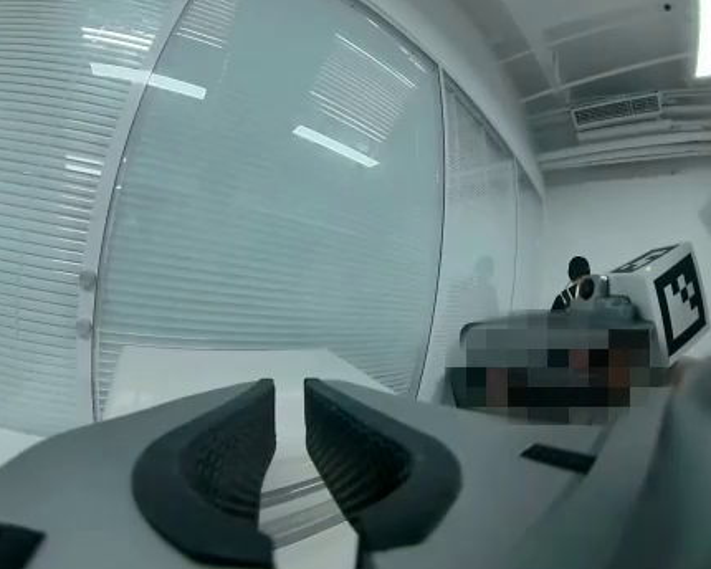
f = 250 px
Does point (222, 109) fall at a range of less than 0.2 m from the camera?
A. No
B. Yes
A

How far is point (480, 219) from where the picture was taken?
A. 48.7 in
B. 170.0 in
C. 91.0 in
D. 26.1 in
A

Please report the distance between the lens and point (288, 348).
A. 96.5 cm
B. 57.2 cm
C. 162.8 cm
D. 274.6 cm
B

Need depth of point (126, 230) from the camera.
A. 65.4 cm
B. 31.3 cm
B

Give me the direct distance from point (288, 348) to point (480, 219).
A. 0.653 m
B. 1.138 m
B

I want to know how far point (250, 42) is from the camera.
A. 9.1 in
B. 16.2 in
B

